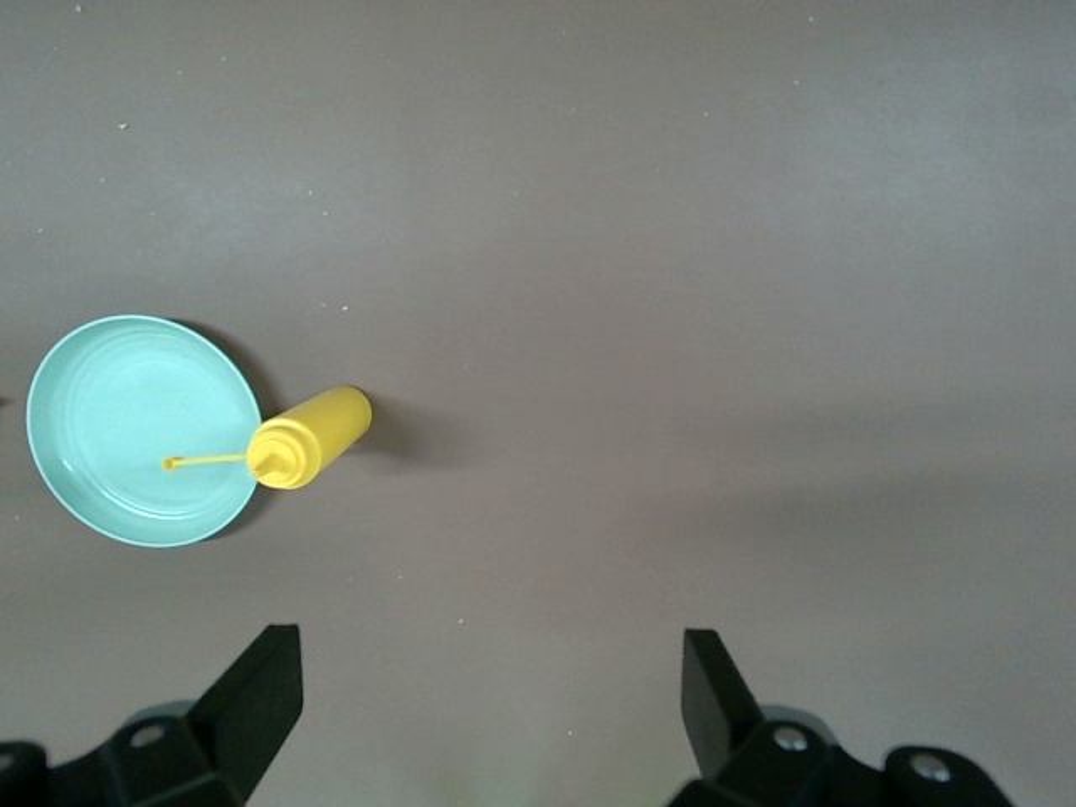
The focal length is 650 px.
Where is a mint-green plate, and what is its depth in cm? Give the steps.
Pixel: (131, 390)
Edges: (133, 543), (151, 316)
Span in the image = √((151 − 133)² + (543 − 316)²) = 228 px
Physical span ≈ 19.7 cm
Depth = focal length × physical span ÷ span in the image = 650 × 19.7 ÷ 228 = 56.2 cm
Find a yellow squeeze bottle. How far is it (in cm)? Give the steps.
Pixel: (305, 437)
Edges: (296, 408), (325, 466)
Span in the image = √((325 − 296)² + (466 − 408)²) = 65 px
Physical span ≈ 4.4 cm
Depth = focal length × physical span ÷ span in the image = 650 × 4.4 ÷ 65 = 44.0 cm
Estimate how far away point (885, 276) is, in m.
0.527
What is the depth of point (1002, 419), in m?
0.546
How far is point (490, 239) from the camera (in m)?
0.526
